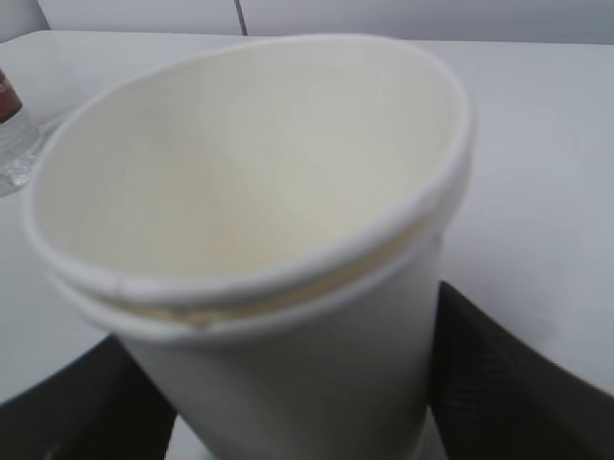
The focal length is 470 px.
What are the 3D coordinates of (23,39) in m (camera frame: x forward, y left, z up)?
(0.669, 0.403, 0.244)

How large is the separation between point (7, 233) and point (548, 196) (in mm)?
253

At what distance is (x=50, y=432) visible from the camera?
63 mm

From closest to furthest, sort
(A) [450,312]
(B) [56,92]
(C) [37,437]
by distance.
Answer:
(C) [37,437] → (A) [450,312] → (B) [56,92]

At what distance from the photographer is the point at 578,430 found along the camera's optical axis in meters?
0.062

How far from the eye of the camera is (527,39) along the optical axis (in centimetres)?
33.3

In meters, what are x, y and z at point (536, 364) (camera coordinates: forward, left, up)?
(0.078, -0.037, -0.025)

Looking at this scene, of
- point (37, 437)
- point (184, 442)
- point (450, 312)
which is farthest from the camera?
point (184, 442)

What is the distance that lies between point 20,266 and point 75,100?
0.226 metres

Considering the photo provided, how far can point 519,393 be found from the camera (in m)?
0.074

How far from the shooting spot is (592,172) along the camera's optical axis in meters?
0.189

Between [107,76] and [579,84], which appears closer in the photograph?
[579,84]

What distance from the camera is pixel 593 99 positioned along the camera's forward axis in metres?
0.236

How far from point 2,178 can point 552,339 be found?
28.6 centimetres

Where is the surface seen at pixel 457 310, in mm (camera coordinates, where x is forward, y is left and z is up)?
(95, -30, -20)

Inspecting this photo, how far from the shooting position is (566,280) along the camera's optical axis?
149 mm

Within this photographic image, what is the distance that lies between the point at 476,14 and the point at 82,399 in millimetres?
356

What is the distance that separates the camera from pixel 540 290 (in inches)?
5.82

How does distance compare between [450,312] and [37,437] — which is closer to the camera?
[37,437]

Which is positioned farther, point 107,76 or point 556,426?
point 107,76

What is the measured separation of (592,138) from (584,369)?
12.3 cm

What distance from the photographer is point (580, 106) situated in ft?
0.761

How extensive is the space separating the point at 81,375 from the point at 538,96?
9.75 inches
